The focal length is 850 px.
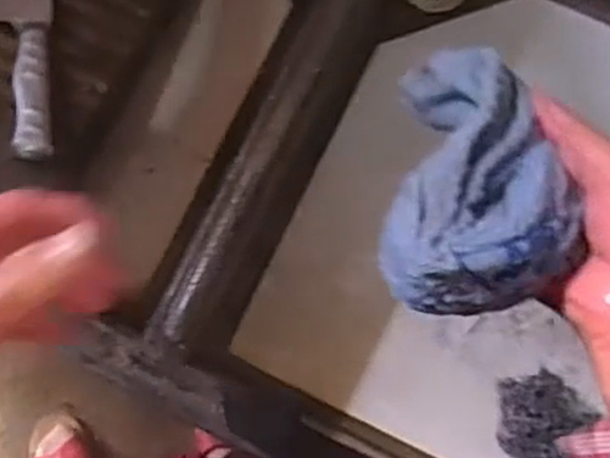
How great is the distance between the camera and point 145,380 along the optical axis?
532mm

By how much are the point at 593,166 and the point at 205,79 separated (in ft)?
1.33

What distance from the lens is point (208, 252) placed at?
56.6 centimetres

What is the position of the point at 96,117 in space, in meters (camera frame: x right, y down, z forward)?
(-0.151, -0.081, 0.600)

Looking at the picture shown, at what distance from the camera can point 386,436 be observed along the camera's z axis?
0.70 metres

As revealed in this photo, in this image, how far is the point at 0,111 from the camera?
1.839ft

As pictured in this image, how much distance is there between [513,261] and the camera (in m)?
0.36

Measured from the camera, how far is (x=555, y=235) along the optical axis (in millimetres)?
380

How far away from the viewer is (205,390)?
53.8 centimetres

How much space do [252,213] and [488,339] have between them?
0.25 m

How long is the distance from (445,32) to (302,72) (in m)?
0.25

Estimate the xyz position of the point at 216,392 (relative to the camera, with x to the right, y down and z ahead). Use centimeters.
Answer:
(-5.8, 10.4, 53.7)

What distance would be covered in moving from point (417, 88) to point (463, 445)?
0.38m

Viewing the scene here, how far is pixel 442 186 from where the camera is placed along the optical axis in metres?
0.38

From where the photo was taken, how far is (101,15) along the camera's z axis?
613mm

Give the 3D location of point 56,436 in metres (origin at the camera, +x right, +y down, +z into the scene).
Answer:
(-0.348, 0.293, 1.138)
